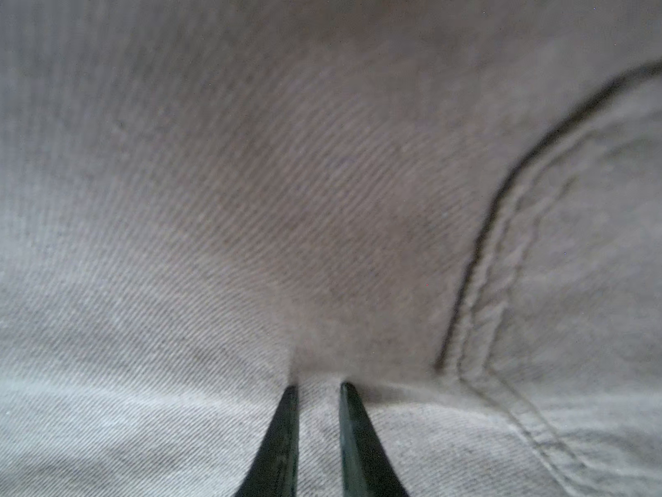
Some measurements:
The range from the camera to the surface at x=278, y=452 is 7 centimeters.
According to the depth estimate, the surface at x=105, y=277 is 7 centimeters from the camera.
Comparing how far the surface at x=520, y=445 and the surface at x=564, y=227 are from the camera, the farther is the surface at x=520, y=445.
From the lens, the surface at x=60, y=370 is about 9 centimeters away.
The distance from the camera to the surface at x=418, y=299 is 8 centimeters.
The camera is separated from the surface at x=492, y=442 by 10 centimeters.
